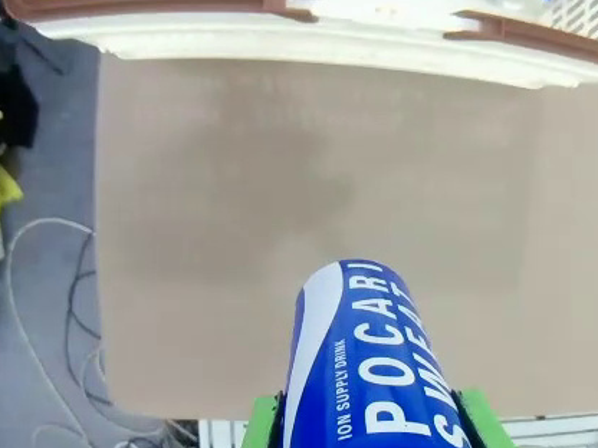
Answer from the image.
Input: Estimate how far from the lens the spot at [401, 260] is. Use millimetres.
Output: approximately 470mm
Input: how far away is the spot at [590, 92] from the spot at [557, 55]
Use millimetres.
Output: approximately 255mm
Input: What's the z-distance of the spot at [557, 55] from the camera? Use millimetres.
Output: approximately 244mm
